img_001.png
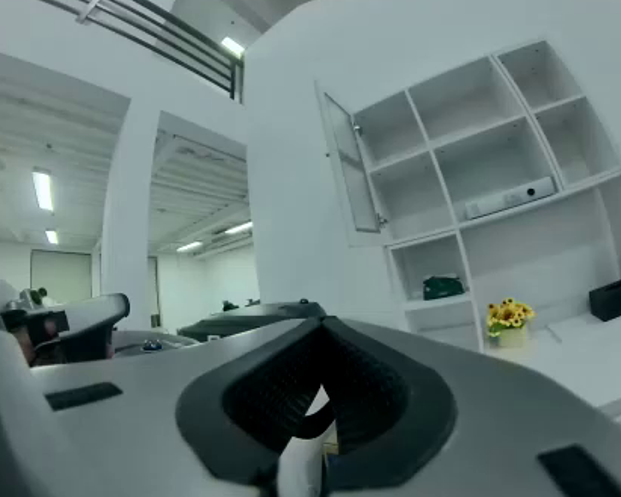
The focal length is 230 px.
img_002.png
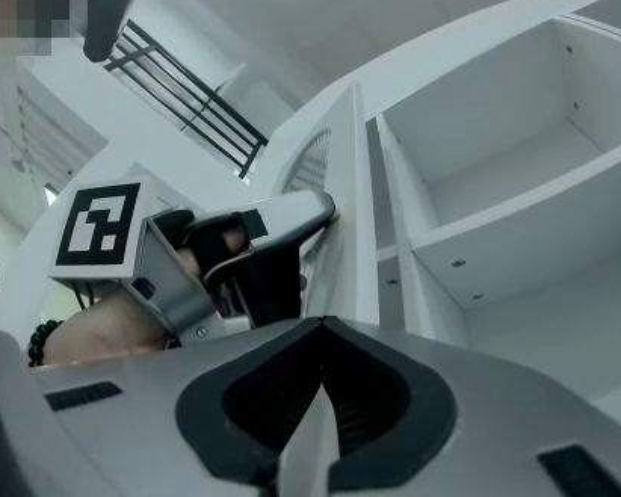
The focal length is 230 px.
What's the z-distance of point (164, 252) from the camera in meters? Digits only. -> 0.11
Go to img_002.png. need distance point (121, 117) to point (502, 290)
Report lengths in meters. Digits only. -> 1.94
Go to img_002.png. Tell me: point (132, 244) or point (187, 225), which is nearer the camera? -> point (132, 244)
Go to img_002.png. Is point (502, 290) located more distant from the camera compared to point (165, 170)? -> no
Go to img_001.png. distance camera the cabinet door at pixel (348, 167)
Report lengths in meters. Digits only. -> 0.75
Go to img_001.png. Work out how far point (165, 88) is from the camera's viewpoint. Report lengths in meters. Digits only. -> 1.18
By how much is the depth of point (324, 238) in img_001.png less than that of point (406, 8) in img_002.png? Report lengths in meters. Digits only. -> 0.96
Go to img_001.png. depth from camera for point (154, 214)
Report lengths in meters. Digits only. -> 3.56
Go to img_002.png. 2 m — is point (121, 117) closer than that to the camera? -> yes
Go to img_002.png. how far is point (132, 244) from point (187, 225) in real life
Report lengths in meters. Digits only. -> 0.03
